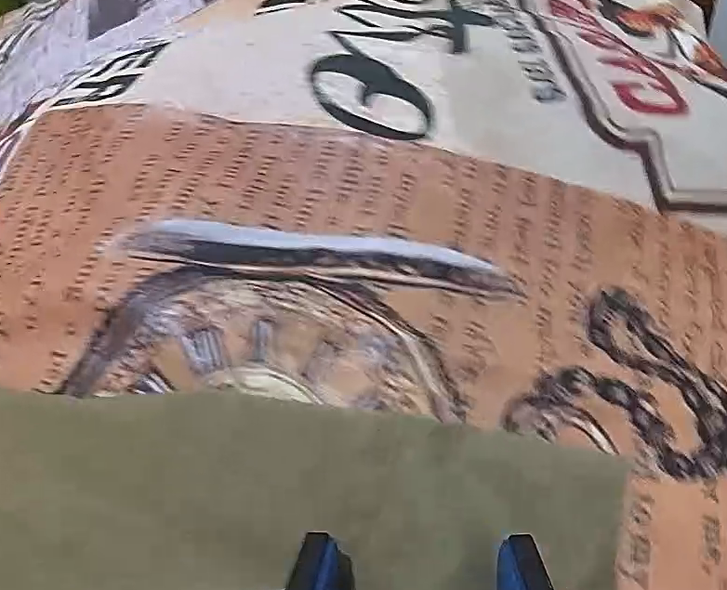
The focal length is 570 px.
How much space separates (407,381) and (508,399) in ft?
0.101

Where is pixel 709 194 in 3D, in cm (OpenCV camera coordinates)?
(14.7, -5.1, 21.5)

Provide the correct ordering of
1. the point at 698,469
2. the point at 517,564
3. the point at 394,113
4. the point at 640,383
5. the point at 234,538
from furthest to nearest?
the point at 394,113
the point at 640,383
the point at 698,469
the point at 234,538
the point at 517,564

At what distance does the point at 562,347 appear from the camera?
177 mm

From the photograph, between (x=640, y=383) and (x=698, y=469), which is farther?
(x=640, y=383)

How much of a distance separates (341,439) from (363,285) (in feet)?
0.202

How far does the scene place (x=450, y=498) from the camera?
0.132 metres

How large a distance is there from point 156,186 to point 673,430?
202 millimetres

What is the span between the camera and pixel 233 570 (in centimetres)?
11.9

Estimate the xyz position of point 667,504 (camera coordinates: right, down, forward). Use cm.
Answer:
(8.7, 5.7, 14.0)

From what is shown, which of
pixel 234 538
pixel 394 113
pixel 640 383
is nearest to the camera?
pixel 234 538

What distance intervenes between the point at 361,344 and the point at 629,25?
29.6cm

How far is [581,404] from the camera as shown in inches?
6.43

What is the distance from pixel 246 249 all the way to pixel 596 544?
14.4cm

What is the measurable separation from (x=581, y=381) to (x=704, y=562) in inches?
2.67

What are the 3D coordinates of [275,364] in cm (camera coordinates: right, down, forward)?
(-2.7, 2.1, 17.2)

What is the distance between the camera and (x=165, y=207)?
20.5 cm

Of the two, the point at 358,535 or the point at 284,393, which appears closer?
the point at 358,535

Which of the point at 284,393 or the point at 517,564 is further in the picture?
the point at 284,393

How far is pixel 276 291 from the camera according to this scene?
0.186 meters

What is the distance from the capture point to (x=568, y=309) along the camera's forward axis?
187 millimetres

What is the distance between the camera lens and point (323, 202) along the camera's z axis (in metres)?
0.210

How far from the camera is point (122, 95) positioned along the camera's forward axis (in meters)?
0.247
